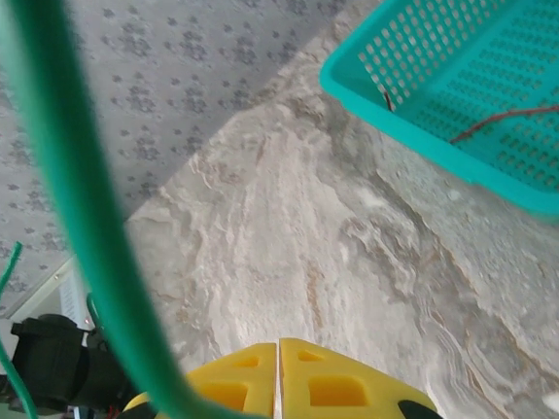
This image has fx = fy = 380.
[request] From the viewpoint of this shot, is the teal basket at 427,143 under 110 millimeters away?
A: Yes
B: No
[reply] B
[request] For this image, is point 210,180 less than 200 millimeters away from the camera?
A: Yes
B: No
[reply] B
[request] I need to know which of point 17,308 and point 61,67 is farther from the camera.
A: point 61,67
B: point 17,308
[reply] B
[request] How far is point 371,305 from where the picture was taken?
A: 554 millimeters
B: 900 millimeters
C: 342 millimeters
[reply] C
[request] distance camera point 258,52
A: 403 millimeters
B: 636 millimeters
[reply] B
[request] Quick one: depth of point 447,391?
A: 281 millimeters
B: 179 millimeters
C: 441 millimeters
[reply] A
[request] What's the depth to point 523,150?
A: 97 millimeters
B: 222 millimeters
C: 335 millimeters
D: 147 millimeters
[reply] C
